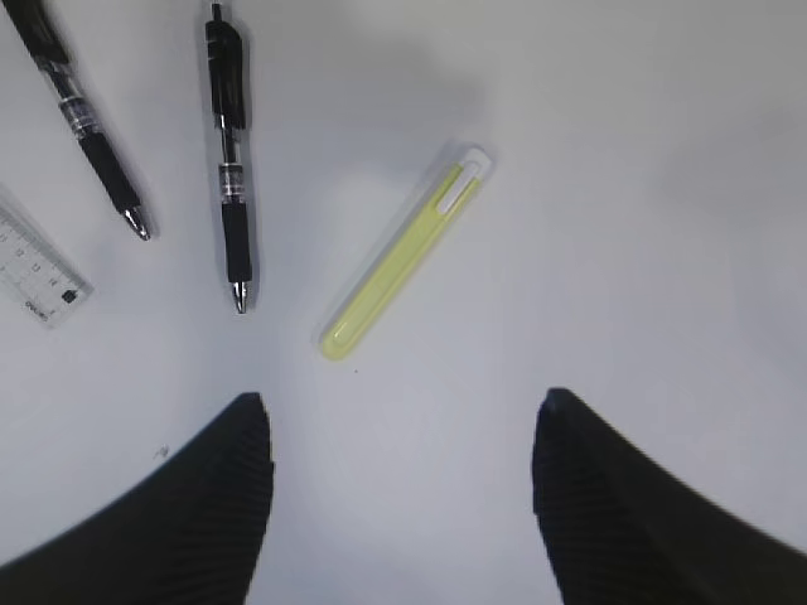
- The black pen at (38, 32): left or right of the hand?
- Left.
- on the wrist cam picture how far up or down is the black pen at (38, 32) from where the fingers aim
Give it in centimeters.
- Up 5.8 centimetres.
- Along the approach direction, how far is the black pen at (38, 32) past the fingertips? Give it in centimeters.
- Around 21.5 centimetres.
